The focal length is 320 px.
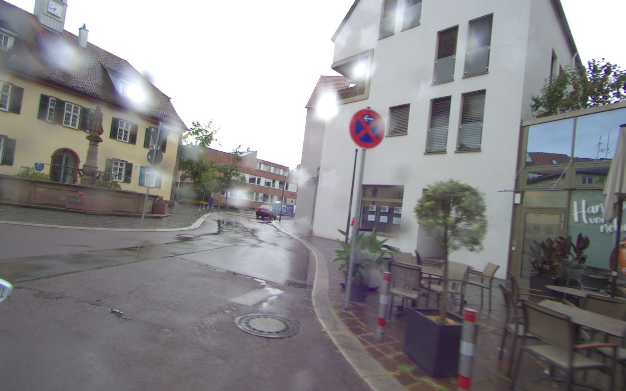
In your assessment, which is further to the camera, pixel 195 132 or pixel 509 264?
pixel 195 132

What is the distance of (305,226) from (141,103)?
680 inches

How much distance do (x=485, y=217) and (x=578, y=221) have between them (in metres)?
8.63

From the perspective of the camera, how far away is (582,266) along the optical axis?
28.3 ft

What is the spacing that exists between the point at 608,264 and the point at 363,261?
26.8 ft

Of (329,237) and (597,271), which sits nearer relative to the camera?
(597,271)

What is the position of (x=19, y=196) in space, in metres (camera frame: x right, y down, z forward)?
(-11.38, -0.29, 12.43)

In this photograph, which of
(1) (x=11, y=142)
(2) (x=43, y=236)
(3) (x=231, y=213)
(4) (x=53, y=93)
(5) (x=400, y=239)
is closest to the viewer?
(2) (x=43, y=236)

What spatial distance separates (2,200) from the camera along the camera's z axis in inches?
523

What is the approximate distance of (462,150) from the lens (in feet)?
42.1

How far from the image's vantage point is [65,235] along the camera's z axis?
8.24 meters

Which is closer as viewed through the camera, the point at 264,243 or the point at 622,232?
the point at 622,232

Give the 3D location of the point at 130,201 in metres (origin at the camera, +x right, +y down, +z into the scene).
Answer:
(-8.33, -0.14, 14.56)

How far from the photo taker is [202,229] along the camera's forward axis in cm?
1395

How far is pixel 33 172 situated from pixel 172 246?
18.4 meters

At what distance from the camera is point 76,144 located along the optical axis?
883 inches

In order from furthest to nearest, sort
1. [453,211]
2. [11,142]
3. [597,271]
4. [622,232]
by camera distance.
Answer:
[11,142] > [597,271] > [622,232] > [453,211]

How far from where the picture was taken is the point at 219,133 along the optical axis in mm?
39808

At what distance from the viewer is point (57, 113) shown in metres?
21.3

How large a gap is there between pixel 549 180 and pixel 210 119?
122ft

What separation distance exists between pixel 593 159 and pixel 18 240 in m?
14.9

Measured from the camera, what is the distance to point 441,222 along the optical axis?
3.40 m

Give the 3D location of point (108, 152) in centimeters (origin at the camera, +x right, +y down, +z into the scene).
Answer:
(-1552, -375, 2424)
